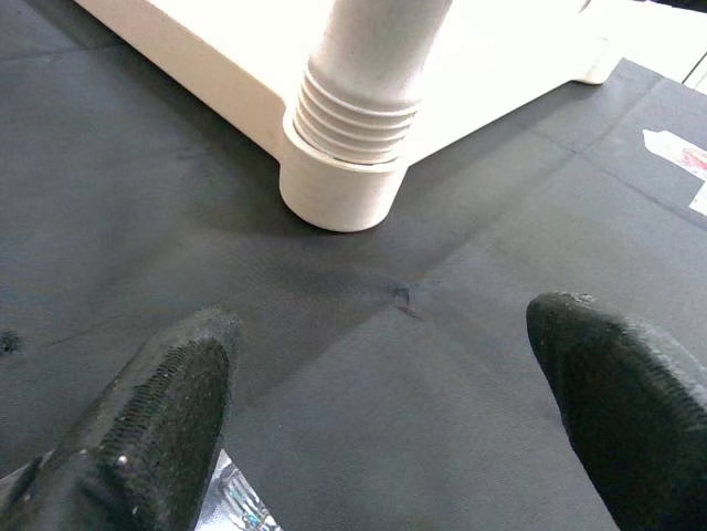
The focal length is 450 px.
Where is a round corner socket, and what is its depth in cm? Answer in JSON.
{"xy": [340, 191], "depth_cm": 19.4}
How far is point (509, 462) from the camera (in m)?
0.163
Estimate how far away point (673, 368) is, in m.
0.065
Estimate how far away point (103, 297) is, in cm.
16.6
